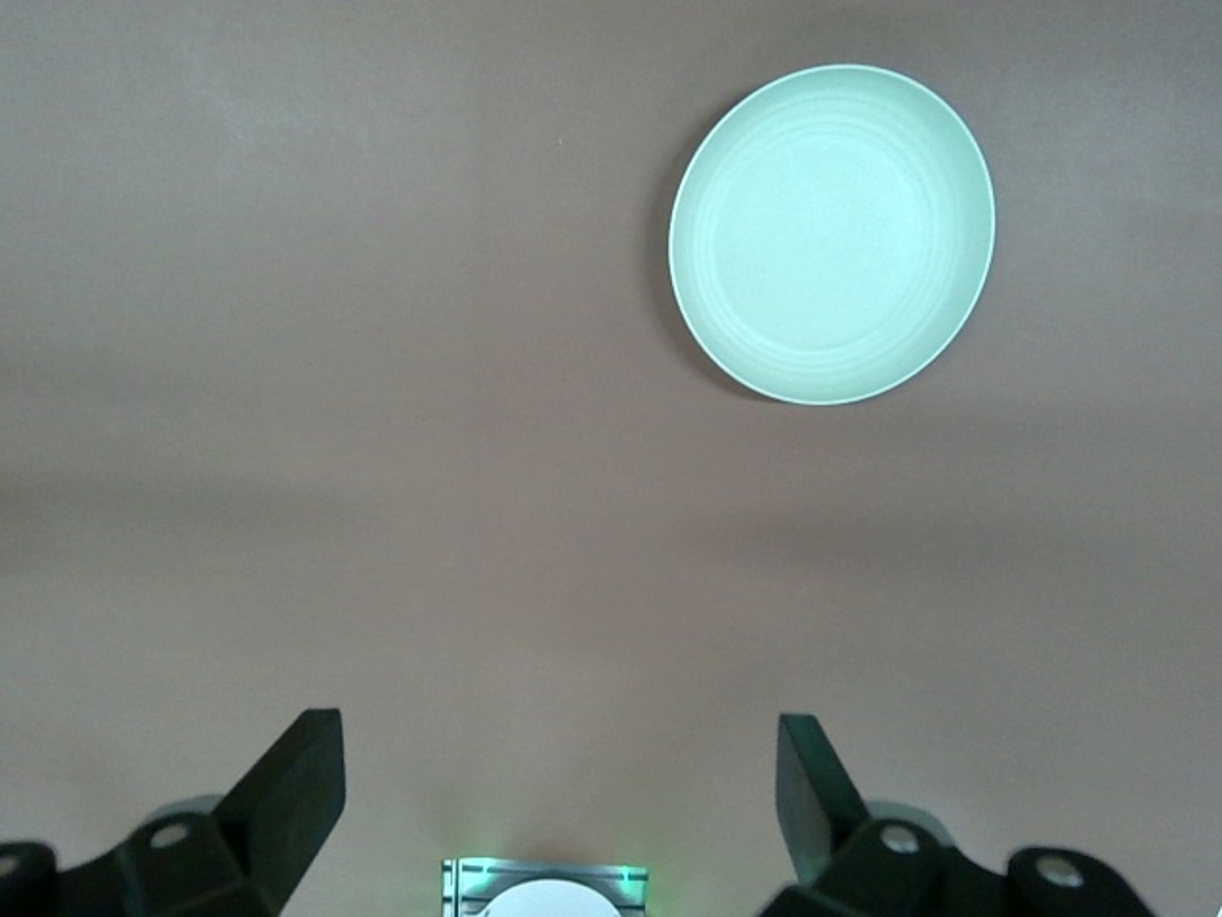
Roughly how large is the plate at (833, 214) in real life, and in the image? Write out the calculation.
Real size ~ 22.6 cm
Edge pixels: (831, 65), (831, 404)
Apparent size = 404 - 65 = 339 px
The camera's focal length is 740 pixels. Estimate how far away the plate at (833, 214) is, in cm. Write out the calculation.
Depth = focal length * real size / apparent size = 740 * 22.6 / 339 = 49.3 cm
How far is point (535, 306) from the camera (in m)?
0.542
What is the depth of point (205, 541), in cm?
59.4
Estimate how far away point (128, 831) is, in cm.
67.7
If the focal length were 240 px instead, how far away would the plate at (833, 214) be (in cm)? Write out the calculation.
Depth = focal length * real size / apparent size = 240 * 22.6 / 339 = 16.0 cm
